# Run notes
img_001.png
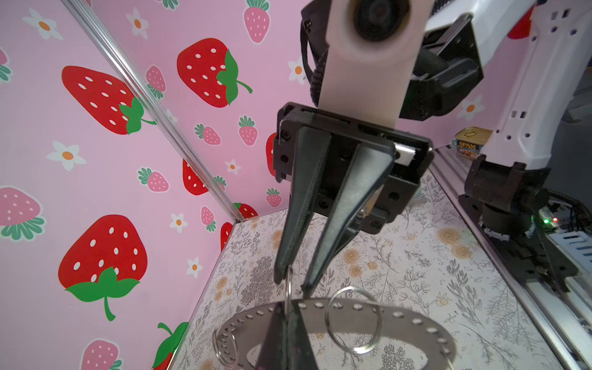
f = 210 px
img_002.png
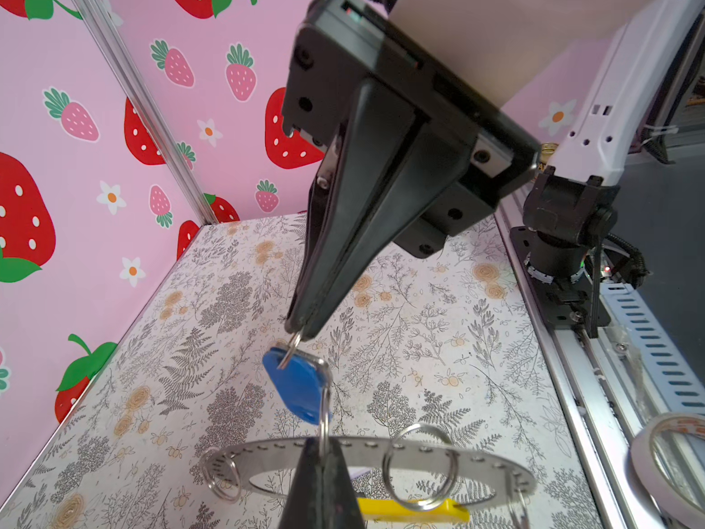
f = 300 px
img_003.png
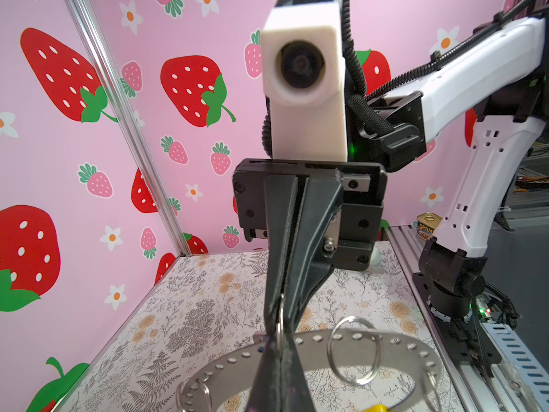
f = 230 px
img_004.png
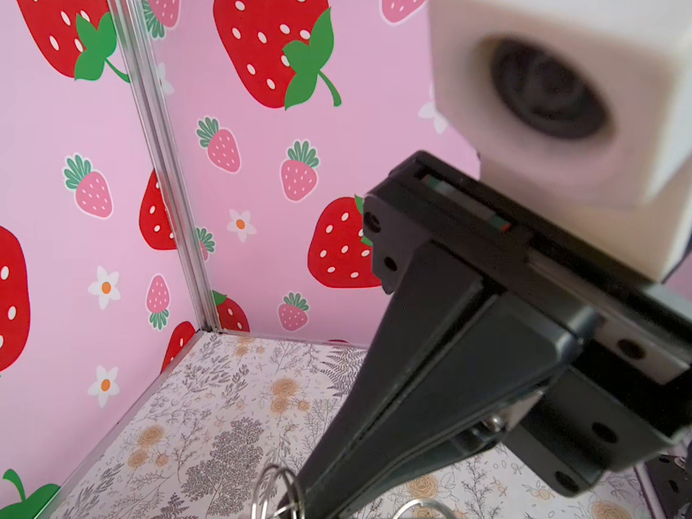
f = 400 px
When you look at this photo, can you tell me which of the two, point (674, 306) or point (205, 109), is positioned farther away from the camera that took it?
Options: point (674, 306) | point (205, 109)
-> point (205, 109)
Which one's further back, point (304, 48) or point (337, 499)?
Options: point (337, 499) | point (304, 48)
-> point (304, 48)
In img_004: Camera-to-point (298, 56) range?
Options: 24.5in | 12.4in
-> 24.5in
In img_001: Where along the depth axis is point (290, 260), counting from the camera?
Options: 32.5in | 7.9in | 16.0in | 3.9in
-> 3.9in
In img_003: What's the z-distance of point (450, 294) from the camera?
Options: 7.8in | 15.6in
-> 15.6in
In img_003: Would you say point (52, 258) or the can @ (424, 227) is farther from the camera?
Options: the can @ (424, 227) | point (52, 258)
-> the can @ (424, 227)
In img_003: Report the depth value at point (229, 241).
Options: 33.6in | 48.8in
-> 33.6in
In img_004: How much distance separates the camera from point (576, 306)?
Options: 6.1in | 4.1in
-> 4.1in
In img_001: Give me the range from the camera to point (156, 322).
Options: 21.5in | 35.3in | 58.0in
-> 21.5in
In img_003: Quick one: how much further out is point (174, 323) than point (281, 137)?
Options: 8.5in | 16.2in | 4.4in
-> 16.2in
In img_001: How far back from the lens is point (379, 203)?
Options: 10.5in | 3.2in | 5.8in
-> 5.8in
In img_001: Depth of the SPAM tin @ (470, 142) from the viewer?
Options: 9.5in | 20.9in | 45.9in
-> 20.9in
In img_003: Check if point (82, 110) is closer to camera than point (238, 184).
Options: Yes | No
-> No
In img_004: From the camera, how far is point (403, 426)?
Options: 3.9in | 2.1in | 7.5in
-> 3.9in
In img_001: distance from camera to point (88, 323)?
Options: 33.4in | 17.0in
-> 17.0in
